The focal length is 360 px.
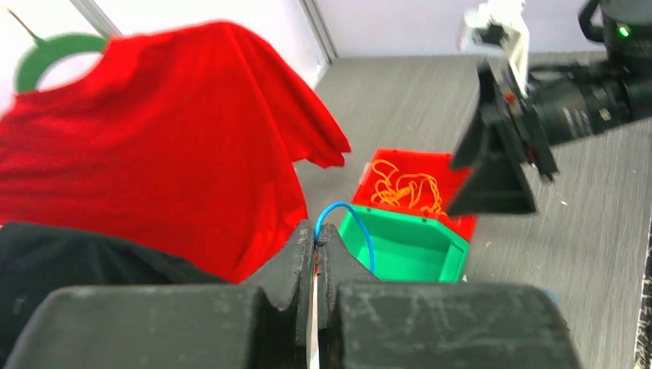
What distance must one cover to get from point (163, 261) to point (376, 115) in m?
0.593

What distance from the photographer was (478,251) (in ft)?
1.754

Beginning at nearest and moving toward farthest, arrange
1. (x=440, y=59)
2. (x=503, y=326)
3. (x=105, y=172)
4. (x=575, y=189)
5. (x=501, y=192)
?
(x=503, y=326) → (x=501, y=192) → (x=105, y=172) → (x=575, y=189) → (x=440, y=59)

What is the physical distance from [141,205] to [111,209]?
0.038 metres

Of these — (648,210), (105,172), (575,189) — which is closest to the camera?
(105,172)

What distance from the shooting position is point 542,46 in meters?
0.740

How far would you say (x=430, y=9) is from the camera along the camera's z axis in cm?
79.4

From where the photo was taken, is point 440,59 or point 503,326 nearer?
point 503,326

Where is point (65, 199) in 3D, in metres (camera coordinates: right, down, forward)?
(-0.327, 0.019, 0.440)

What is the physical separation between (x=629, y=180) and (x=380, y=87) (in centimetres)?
51.2

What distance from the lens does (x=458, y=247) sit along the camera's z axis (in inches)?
19.98

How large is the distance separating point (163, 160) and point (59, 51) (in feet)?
0.552

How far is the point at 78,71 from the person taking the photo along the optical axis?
394 millimetres

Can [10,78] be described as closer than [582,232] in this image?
Yes

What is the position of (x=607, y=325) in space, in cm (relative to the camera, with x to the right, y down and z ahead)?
(33.2, 16.6, 42.5)

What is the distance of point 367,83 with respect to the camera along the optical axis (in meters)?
0.889

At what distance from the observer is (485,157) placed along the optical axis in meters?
0.297

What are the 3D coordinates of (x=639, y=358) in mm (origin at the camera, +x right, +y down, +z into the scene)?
(343, 191, 397)

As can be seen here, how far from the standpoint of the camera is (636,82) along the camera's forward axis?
0.256 m

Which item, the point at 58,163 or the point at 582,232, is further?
the point at 582,232

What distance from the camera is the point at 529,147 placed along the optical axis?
300 millimetres

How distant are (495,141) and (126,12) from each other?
0.609 metres

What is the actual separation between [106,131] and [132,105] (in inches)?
1.77
